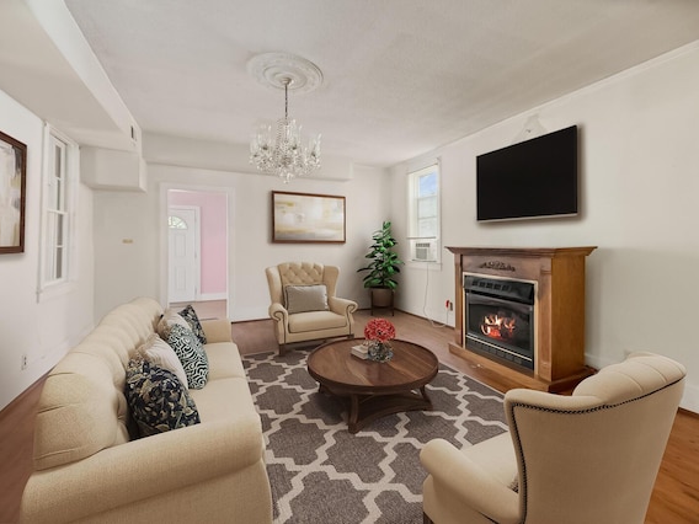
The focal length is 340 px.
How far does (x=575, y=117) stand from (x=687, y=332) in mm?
2102

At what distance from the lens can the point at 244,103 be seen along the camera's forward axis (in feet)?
11.7

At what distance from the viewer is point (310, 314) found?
13.2ft

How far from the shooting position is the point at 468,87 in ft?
10.4

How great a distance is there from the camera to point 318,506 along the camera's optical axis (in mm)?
1596

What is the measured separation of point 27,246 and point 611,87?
17.2 ft

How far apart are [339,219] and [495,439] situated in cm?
486

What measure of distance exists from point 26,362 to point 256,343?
2059 mm

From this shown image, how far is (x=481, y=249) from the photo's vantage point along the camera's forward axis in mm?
3465

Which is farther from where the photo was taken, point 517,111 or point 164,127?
point 164,127

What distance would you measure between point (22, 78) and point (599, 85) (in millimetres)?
4558

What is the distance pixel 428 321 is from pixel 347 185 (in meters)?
2.78

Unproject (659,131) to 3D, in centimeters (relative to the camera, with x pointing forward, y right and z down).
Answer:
(263, 246, -104)

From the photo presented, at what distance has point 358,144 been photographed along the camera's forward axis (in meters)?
4.97

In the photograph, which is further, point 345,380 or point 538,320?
point 538,320

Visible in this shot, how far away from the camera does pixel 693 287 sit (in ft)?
8.06

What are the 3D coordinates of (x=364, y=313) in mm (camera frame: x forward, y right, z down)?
(5965, 278, 904)

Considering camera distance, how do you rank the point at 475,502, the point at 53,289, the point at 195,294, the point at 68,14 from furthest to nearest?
1. the point at 195,294
2. the point at 53,289
3. the point at 68,14
4. the point at 475,502

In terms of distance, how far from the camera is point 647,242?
8.92 ft

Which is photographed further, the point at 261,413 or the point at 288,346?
the point at 288,346

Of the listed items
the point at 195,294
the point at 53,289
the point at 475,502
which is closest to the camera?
the point at 475,502

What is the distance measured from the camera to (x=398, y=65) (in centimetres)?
278

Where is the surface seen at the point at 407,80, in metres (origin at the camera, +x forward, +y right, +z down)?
(3.04, 0.53, -1.64)
